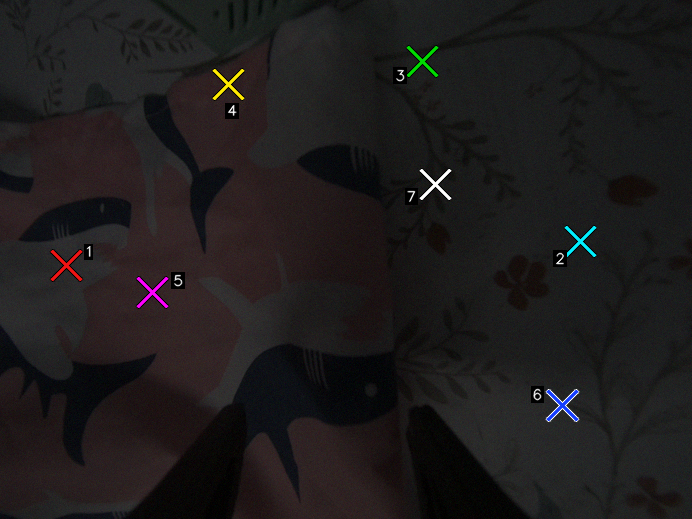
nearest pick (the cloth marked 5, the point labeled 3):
the point labeled 3
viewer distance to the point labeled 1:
14.2 centimeters
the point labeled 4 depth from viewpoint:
11.2 centimeters
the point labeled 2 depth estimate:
10.1 centimeters
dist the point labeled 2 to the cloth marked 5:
17.5 centimeters
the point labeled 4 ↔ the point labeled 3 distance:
7.4 centimeters
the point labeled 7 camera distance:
10.9 centimeters
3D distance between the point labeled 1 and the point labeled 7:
18.2 centimeters
